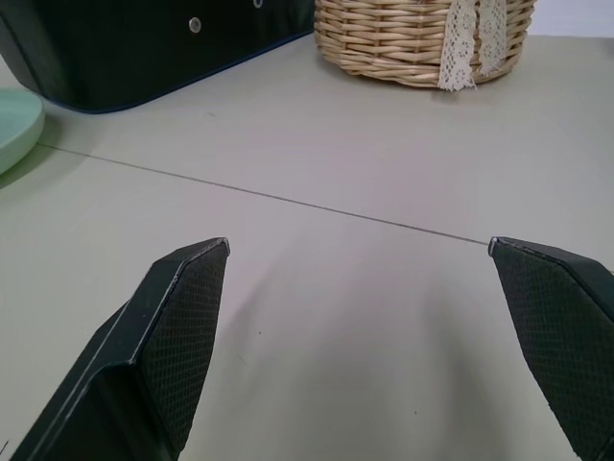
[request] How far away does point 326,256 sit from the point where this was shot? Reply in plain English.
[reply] Close to 18.0cm.
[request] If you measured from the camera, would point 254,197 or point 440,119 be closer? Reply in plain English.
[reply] Point 254,197.
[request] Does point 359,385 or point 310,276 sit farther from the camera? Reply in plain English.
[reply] point 310,276
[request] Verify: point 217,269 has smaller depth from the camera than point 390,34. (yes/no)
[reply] Yes.
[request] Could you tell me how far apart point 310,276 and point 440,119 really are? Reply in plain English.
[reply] They're about 18.5cm apart.
